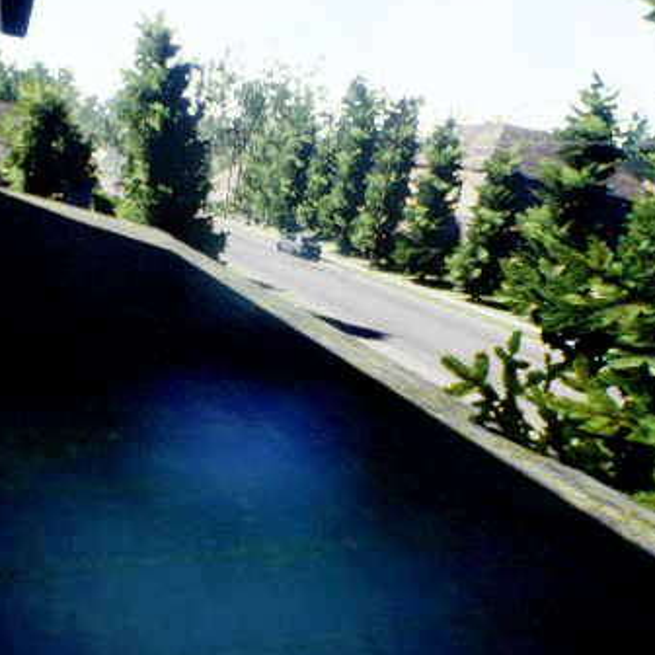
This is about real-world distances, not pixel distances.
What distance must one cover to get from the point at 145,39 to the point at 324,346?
848 inches

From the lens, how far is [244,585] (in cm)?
201

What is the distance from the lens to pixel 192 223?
79.6 feet

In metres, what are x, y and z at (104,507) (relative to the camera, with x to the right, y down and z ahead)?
(-0.80, 0.64, 2.13)

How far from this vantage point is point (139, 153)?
2371cm

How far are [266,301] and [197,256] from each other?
4911 millimetres

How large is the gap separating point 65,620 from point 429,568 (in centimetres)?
131

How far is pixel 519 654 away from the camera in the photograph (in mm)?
2099

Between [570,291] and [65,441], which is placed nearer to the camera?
[65,441]

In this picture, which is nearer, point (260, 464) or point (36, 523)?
point (36, 523)

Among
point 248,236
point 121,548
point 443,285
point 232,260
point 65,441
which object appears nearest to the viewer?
point 121,548

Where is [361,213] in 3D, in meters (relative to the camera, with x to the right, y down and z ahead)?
(2.31, -8.55, 47.95)

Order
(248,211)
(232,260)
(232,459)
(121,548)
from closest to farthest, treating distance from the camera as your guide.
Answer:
(121,548) → (232,459) → (232,260) → (248,211)

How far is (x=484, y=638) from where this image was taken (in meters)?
2.11

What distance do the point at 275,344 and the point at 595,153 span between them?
1225 inches

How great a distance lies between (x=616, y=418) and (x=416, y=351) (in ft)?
57.4

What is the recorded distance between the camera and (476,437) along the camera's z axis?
16.0ft

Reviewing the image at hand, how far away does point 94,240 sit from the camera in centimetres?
898

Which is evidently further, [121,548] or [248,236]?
[248,236]

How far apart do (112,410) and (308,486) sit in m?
0.94

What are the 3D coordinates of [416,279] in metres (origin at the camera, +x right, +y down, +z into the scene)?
(5.87, -3.24, 44.06)

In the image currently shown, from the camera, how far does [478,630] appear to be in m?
2.14

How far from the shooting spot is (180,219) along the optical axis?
79.4 ft
